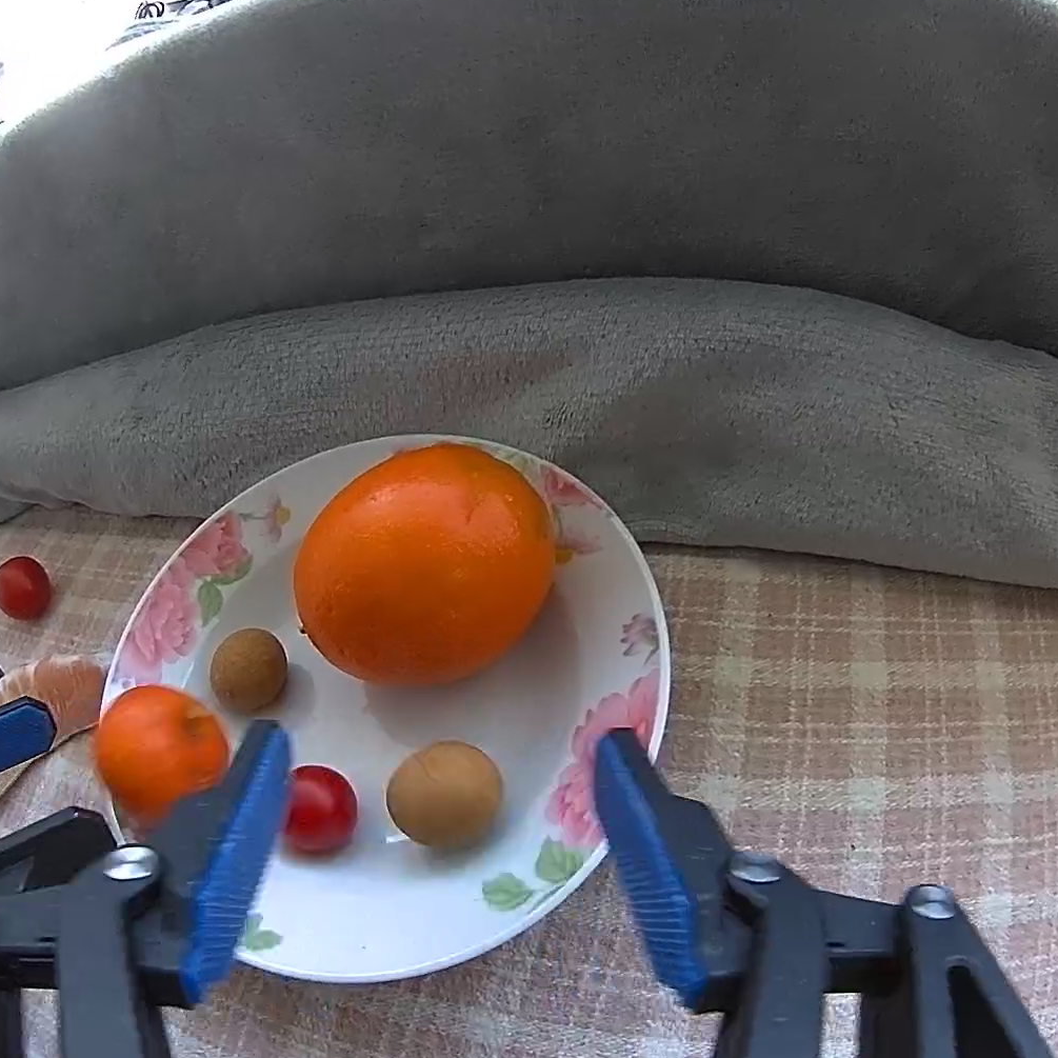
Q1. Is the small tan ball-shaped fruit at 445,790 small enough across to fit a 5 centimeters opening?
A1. Yes

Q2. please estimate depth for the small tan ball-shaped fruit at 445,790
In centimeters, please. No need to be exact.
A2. It's about 15 centimeters away.

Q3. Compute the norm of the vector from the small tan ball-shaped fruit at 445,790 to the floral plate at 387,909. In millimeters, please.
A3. About 36 millimeters.

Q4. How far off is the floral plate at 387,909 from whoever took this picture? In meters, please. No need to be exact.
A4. It's 0.15 meters away.

